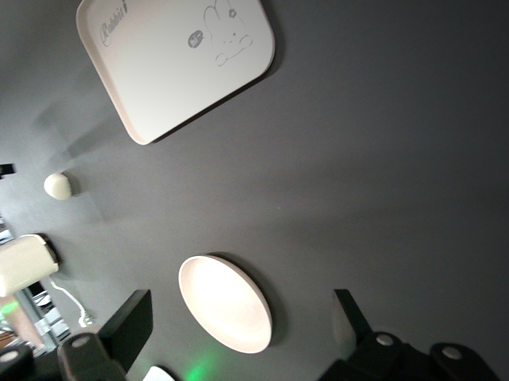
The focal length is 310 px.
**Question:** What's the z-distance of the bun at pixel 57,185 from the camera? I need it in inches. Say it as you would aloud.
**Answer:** twenty-eight inches

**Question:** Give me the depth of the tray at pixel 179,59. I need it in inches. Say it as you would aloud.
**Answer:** sixteen inches

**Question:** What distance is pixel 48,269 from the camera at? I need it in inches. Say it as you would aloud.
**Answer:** thirty-nine inches

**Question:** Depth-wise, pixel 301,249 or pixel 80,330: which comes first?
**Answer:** pixel 301,249

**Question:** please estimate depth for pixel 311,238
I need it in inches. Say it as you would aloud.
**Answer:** sixteen inches

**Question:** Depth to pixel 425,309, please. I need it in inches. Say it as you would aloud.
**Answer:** fourteen inches

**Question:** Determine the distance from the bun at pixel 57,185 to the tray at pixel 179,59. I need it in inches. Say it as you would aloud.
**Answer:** twenty inches

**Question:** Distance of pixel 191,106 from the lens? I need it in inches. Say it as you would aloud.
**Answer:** seventeen inches

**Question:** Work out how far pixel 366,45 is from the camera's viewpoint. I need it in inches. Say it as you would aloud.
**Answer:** eleven inches

